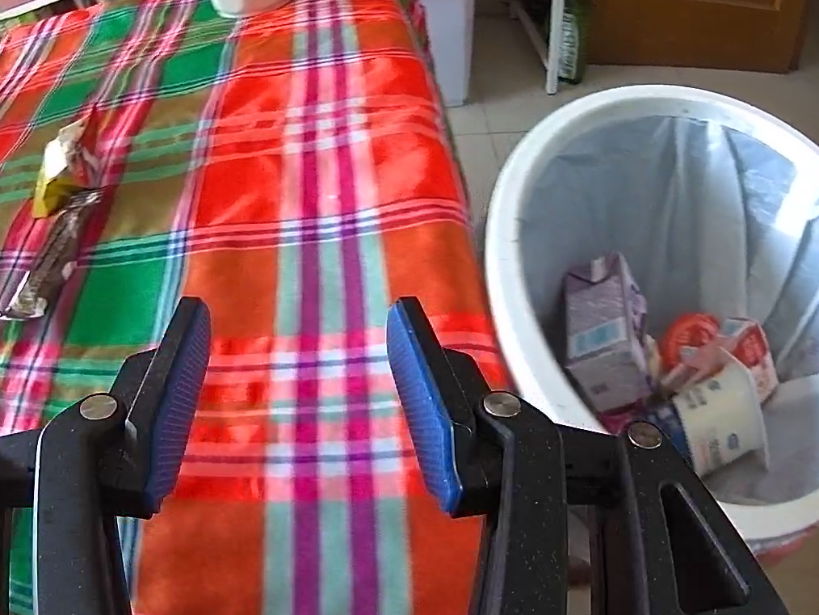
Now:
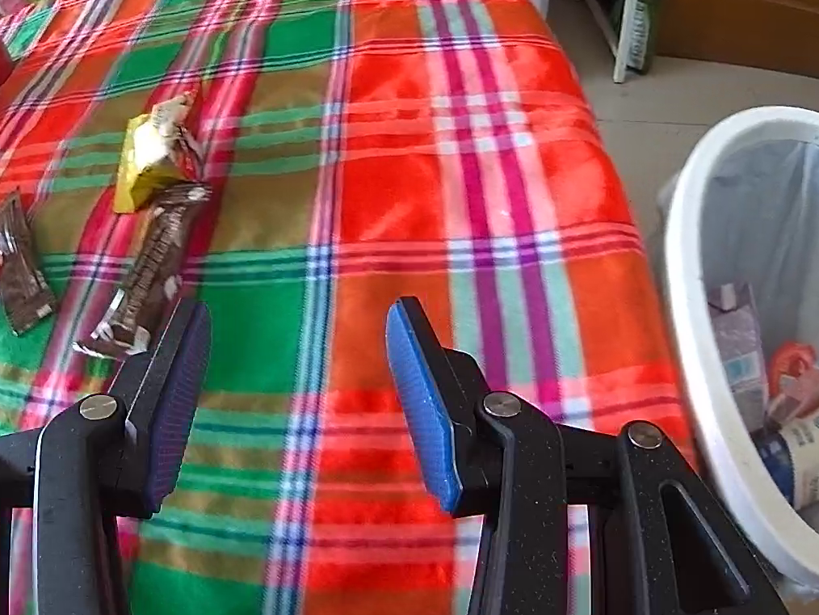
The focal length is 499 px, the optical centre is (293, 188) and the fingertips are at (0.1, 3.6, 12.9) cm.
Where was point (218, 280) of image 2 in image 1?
[103, 263]
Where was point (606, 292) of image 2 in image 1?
[416, 256]
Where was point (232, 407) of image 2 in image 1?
[103, 356]
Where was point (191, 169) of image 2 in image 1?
[86, 177]
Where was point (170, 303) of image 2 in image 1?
[67, 282]
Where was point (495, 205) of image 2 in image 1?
[326, 191]
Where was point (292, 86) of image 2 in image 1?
[178, 109]
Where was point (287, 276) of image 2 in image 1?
[153, 256]
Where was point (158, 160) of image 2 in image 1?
[60, 171]
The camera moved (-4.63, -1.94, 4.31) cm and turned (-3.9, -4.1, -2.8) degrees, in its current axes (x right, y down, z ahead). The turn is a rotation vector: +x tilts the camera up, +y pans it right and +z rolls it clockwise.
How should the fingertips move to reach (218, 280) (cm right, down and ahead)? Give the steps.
Match in image 1: (103, 263)
Lens distortion: too large to triangulate
Depth ≈ 18.7 cm
Right of the camera = (x - centre x) * depth / focal length = (218 - 293) * 18.7 / 499 = -2.8 cm
Down from the camera = (y - centre y) * depth / focal length = (280 - 188) * 18.7 / 499 = 3.4 cm
Offset = (right, down, depth) - fingertips = (-2.8, 3.4, 18.7) - (0.1, 3.6, 12.9) = (-2.9, -0.2, 5.8) cm
Would the fingertips close on that exact spot? no
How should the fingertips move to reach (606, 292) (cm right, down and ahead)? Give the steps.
Match in image 1: (416, 256)
Lens distortion: too large to triangulate
Depth ≈ 14.3 cm
Right of the camera ≈ 10.7 cm
Down from the camera ≈ 3.5 cm
Offset = (right, down, depth) - fingertips = (10.7, 3.5, 14.3) - (0.1, 3.6, 12.9) = (10.6, -0.1, 1.4) cm
Would the fingertips close on that exact spot? no
